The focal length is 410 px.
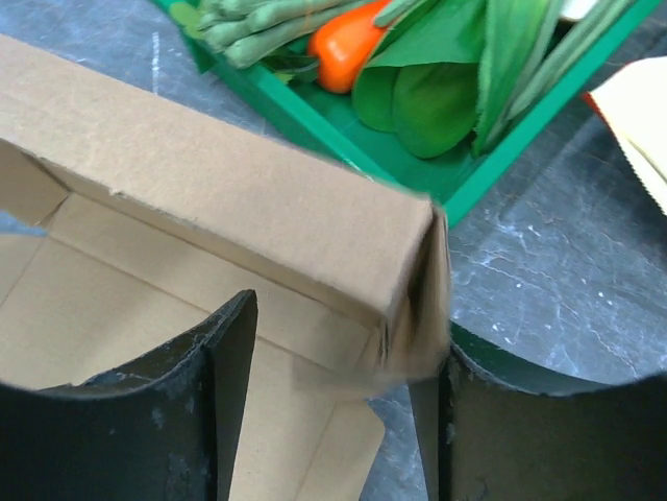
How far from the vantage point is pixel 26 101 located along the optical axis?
0.452 ft

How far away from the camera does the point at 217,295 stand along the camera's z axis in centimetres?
22.9

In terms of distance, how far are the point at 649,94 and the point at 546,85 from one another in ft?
0.19

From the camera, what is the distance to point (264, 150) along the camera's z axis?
13.0 cm

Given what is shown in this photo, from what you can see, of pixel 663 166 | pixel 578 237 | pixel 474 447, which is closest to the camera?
pixel 474 447

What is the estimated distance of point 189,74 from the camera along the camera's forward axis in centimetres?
29.4

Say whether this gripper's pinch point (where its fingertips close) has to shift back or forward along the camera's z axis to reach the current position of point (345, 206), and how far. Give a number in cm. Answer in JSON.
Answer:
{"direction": "back", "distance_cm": 2.8}

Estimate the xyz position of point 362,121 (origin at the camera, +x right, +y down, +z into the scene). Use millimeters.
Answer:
(21, -91, 287)

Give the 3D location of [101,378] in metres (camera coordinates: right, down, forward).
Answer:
(-0.044, 0.024, 0.077)

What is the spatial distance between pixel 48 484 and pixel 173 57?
315mm

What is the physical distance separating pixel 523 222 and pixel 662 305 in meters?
0.10

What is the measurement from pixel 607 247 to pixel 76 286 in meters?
0.34

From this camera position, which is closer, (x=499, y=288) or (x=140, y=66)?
(x=499, y=288)

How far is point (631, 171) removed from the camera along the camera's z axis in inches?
11.64

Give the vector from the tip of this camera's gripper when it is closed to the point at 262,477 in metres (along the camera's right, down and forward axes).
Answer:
(-0.033, 0.096, 0.055)

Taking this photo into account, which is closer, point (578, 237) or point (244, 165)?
point (244, 165)

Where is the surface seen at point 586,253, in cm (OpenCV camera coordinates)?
(17.1, 0.1, 27.2)

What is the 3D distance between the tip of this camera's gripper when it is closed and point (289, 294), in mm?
85

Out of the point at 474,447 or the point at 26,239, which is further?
the point at 26,239

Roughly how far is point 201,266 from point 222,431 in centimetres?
14.3

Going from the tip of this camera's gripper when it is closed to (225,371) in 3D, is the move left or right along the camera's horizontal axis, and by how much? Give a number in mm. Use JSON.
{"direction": "left", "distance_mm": 26}

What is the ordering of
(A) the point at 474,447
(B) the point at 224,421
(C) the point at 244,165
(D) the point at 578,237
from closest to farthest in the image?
(A) the point at 474,447, (B) the point at 224,421, (C) the point at 244,165, (D) the point at 578,237

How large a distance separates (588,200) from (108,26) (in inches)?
14.72

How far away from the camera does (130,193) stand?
125 millimetres

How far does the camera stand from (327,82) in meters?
0.27

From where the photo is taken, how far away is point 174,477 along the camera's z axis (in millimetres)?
73

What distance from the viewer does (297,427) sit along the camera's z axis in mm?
212
